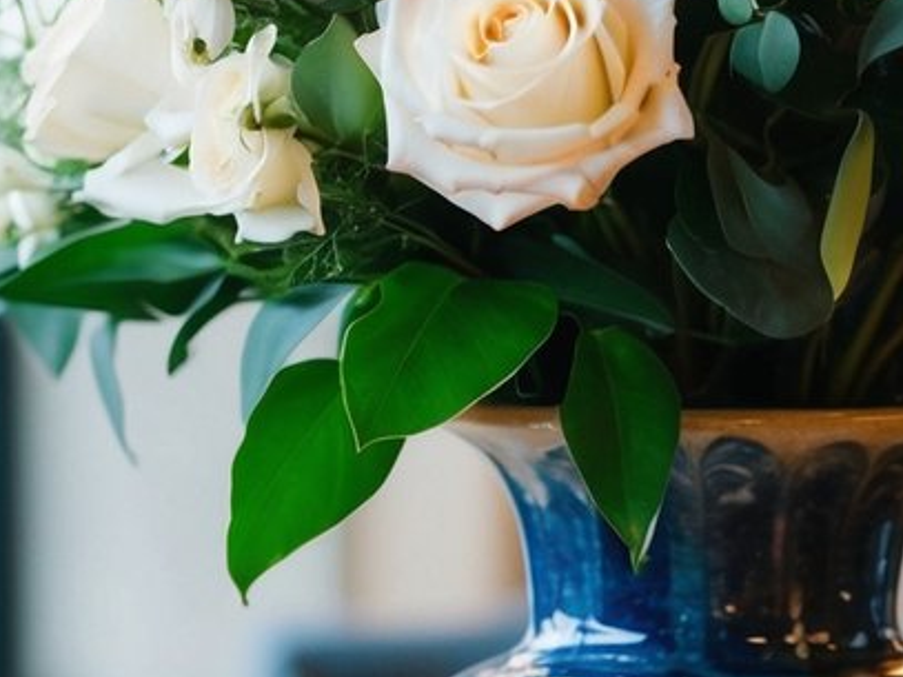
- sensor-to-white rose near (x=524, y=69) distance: 1.26 metres.
